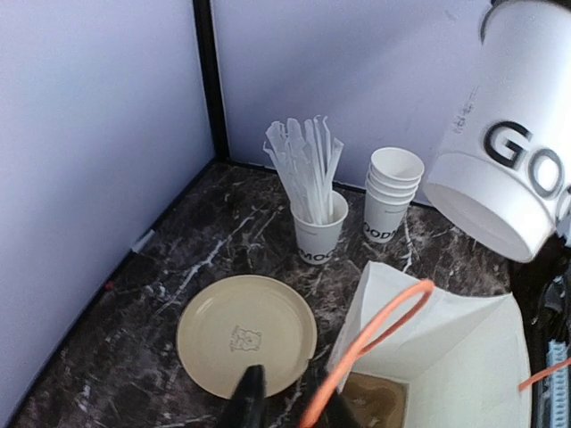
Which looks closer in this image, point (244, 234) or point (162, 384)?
point (162, 384)

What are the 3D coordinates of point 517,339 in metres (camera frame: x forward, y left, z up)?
(0.145, -0.156, -0.081)

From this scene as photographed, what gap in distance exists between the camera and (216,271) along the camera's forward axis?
0.518 m

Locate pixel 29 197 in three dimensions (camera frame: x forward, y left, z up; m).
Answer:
(0.340, 0.358, 0.025)

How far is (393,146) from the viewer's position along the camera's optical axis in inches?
24.80

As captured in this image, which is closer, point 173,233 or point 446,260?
point 446,260

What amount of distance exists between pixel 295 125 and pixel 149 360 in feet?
1.341

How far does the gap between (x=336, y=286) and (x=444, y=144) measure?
0.401 m

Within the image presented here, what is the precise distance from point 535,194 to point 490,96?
43 millimetres

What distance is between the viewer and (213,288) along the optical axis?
1.519 feet

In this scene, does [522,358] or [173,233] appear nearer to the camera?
[522,358]

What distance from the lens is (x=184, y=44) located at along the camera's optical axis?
0.566 metres

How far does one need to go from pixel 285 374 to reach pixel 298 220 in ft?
0.730

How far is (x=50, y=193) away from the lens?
374mm

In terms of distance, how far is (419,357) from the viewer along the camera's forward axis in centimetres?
26.0

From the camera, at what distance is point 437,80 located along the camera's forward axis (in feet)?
1.623

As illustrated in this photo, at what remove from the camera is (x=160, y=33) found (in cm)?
49.2

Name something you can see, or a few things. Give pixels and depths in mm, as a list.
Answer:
- tan plate (245, 334): 426 mm
